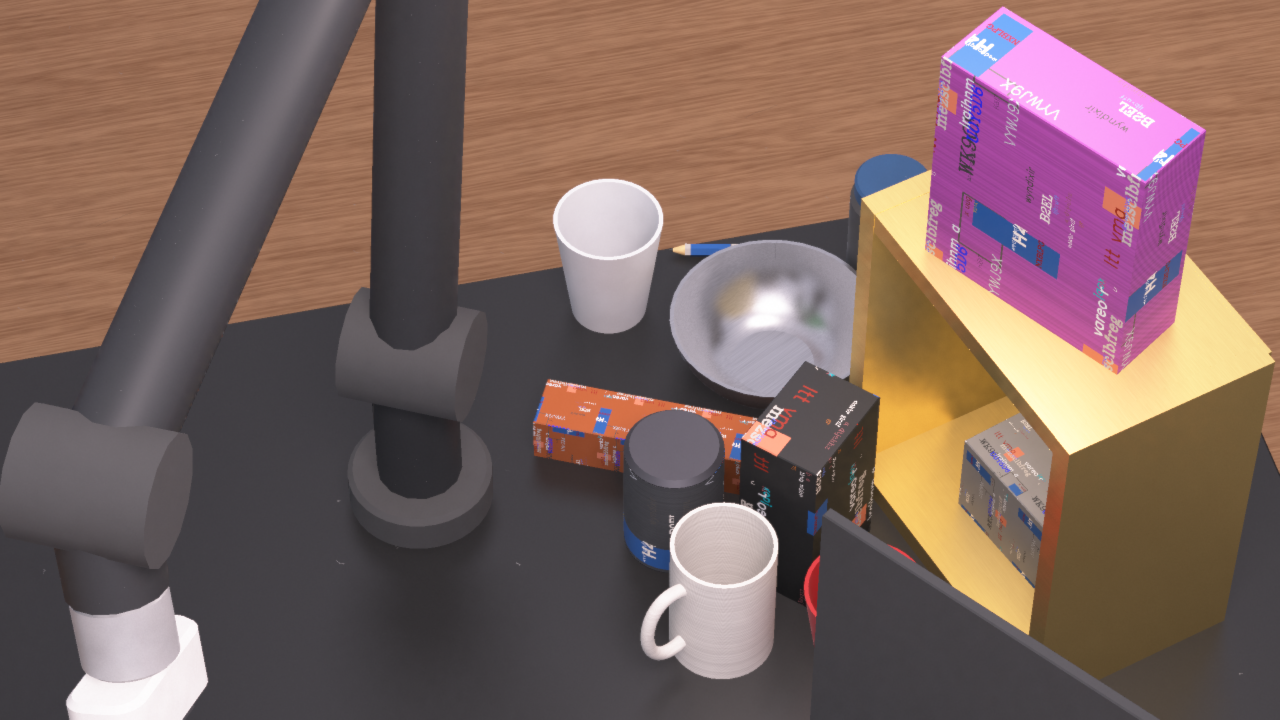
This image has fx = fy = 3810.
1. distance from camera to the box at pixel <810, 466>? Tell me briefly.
Depth: 8.9 feet.
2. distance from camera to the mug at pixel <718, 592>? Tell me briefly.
Depth: 8.9 feet.
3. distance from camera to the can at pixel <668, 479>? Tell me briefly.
Depth: 9.0 feet.
